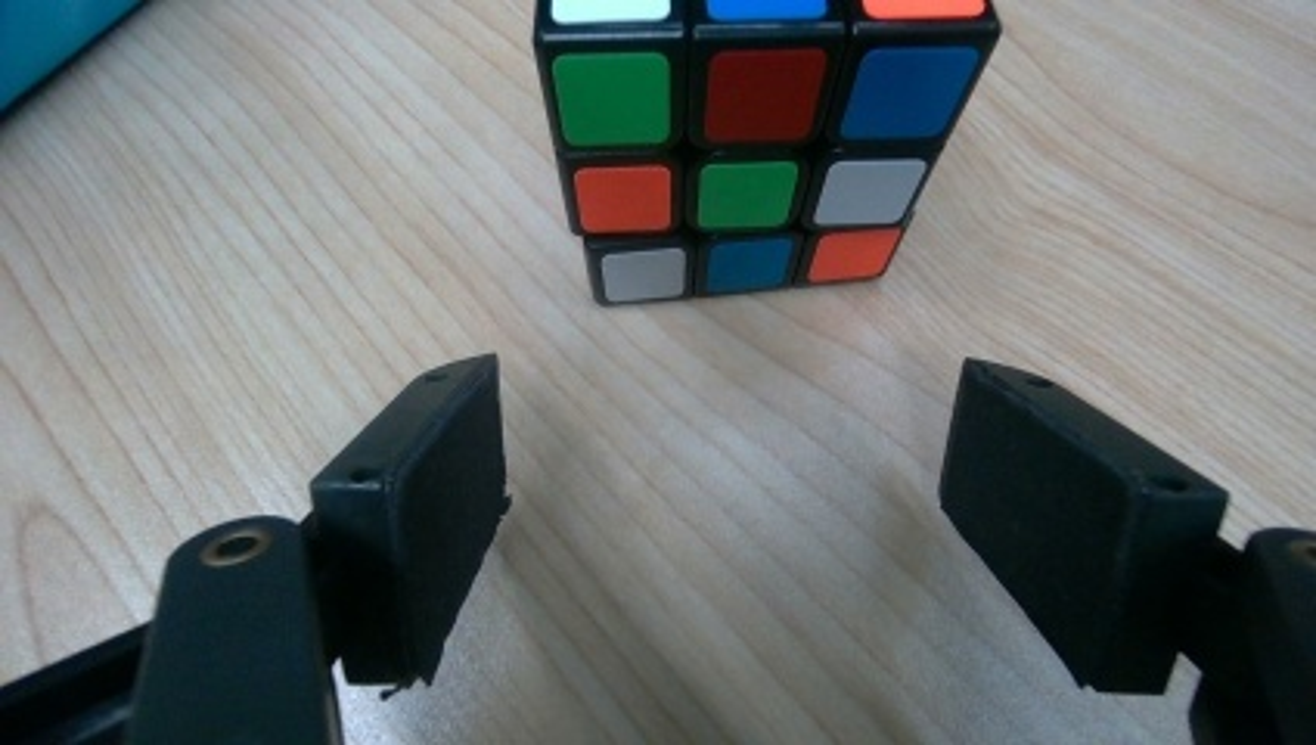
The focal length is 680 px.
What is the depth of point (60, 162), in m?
0.143
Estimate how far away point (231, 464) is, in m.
0.114
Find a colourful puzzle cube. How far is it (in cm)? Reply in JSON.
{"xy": [755, 116], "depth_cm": 9.0}
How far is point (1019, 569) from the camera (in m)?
0.079
